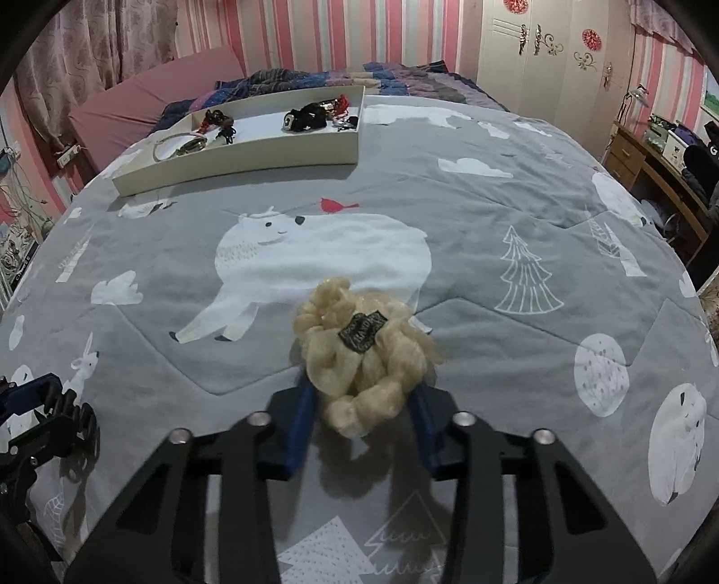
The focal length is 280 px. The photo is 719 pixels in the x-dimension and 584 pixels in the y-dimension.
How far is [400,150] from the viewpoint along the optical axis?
0.26 m

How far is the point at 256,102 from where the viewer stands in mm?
367

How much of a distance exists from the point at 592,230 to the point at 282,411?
0.29 meters

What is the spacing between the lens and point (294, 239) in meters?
0.18

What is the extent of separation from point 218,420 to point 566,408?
0.18 meters

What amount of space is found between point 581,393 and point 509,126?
1.368 ft

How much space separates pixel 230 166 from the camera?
0.24 m

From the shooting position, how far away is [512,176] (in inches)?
9.33

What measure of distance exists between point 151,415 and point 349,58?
9.785ft

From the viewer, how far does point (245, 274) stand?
6.48 inches

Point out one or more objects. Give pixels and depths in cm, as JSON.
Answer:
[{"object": "cream scrunchie", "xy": [359, 342], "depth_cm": 11.1}]

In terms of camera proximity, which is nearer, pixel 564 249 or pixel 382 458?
pixel 382 458

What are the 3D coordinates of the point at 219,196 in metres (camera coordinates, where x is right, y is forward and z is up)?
(-0.131, 0.222, 0.092)

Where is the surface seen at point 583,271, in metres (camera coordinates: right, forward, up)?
(0.173, 0.163, 0.019)

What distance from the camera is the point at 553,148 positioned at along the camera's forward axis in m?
0.31

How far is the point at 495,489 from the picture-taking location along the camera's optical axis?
49 millimetres

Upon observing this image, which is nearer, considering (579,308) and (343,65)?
(579,308)

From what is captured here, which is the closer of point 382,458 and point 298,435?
point 298,435
